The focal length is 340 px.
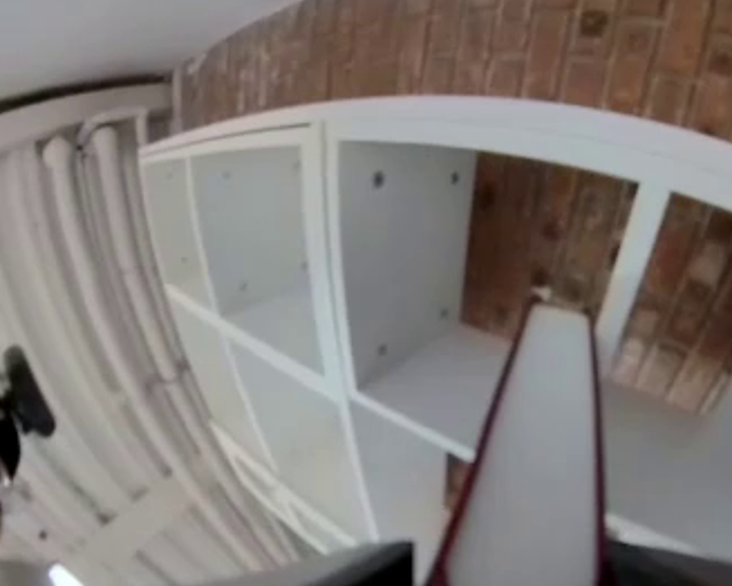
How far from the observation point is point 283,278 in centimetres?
67.3

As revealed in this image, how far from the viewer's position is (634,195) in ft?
1.162

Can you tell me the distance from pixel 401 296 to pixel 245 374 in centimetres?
40.2

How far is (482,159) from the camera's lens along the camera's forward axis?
20.05 inches

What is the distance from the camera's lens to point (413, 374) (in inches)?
15.79

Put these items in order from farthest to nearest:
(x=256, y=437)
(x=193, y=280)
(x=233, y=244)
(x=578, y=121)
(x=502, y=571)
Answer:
(x=256, y=437) → (x=193, y=280) → (x=233, y=244) → (x=578, y=121) → (x=502, y=571)

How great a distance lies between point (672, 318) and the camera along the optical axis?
0.341 meters

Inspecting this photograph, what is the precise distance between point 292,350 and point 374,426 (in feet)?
0.504

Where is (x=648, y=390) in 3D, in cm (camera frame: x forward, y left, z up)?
(37.9, -42.6, -13.4)

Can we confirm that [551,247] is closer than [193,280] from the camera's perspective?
Yes

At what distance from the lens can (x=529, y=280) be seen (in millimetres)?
500

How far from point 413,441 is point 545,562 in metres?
0.525

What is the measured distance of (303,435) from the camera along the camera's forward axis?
791mm

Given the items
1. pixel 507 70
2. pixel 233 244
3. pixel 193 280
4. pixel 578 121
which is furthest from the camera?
pixel 193 280

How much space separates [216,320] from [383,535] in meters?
0.494

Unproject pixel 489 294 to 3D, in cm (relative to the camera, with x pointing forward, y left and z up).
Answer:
(56.2, -20.7, 0.4)

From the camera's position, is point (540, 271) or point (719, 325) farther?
point (540, 271)

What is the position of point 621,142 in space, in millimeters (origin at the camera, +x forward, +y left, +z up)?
(136, -116, 85)

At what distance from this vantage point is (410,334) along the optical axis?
42.9 centimetres

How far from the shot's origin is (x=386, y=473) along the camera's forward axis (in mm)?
505

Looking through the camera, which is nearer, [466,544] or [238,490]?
[466,544]

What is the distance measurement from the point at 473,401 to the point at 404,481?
31.6 cm

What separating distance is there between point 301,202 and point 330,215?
371mm
